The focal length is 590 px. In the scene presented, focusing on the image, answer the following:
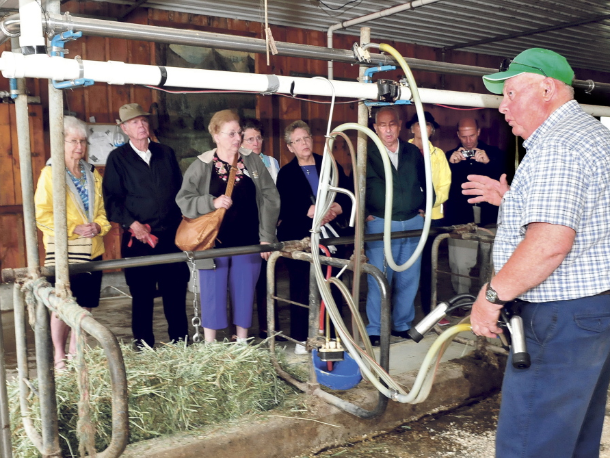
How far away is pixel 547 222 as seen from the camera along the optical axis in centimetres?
165

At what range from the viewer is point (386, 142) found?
417 cm

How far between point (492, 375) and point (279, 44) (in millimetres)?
2233

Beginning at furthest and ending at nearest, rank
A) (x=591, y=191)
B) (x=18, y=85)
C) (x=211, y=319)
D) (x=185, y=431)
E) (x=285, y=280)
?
(x=285, y=280) > (x=211, y=319) > (x=185, y=431) > (x=18, y=85) > (x=591, y=191)

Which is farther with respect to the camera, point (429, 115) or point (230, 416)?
point (429, 115)

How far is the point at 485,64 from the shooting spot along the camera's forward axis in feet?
28.6

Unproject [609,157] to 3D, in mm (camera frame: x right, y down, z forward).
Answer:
(875, -204, 1702)

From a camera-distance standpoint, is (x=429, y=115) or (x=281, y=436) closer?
(x=281, y=436)

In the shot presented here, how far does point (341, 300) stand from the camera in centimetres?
461

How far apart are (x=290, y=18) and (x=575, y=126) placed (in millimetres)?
5219

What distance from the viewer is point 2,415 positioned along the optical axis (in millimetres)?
2124

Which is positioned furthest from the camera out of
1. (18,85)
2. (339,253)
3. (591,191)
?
(339,253)

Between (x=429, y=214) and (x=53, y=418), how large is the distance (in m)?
1.60

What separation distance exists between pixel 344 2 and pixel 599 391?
15.9 feet

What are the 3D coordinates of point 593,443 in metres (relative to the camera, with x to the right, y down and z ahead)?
(0.97, 0.72, 2.00)

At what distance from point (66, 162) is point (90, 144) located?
8.21 ft

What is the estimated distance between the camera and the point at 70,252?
11.3ft

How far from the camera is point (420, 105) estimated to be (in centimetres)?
234

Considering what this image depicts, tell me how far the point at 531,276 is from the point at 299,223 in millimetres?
2438

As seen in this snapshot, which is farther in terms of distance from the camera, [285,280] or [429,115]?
[285,280]

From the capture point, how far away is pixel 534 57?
5.96 ft

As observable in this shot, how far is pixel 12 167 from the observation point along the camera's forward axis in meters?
5.54

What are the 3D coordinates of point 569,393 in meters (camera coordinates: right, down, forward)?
(0.80, 0.50, 1.78)
